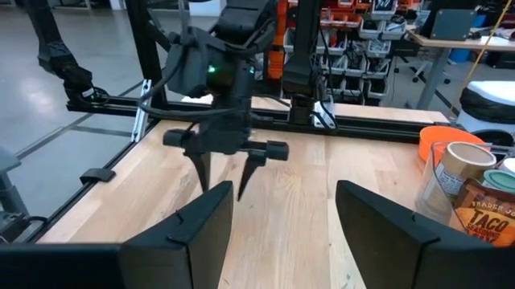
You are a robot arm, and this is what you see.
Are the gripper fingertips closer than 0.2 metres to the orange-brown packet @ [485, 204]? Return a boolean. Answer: false
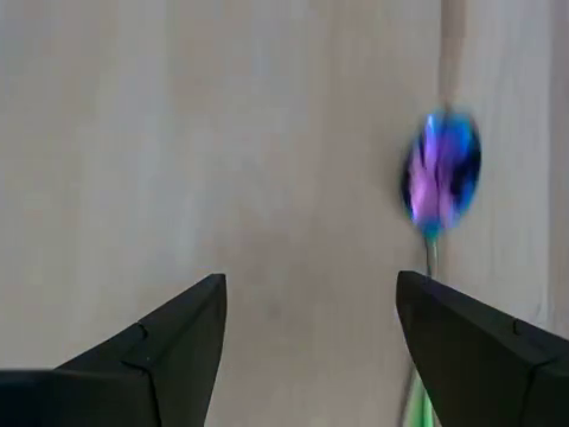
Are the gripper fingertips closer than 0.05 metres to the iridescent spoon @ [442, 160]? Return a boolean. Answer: false
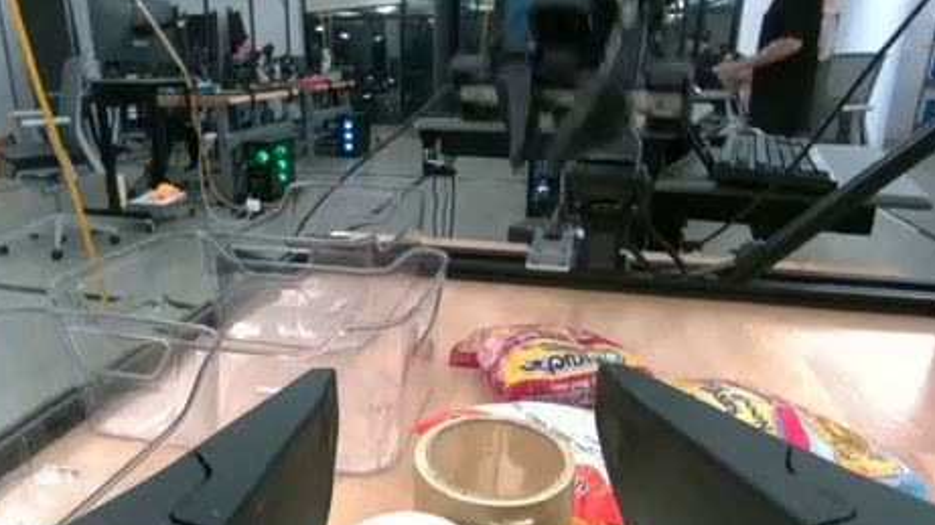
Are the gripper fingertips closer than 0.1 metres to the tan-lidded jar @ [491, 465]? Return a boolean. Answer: false
